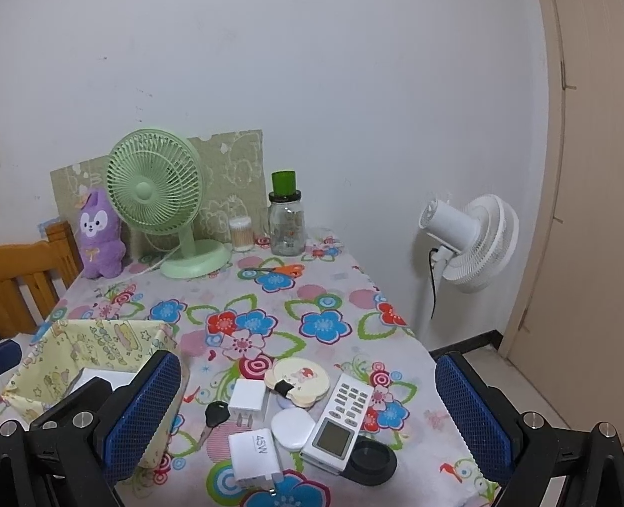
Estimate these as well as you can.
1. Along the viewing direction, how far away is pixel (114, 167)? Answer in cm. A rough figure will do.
48 centimetres
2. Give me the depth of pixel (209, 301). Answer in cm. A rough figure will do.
54 centimetres
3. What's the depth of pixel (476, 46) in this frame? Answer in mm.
702 millimetres
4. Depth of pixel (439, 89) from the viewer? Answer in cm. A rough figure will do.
75 centimetres
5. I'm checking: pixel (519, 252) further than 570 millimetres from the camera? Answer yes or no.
yes
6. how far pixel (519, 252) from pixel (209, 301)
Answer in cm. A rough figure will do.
119 centimetres
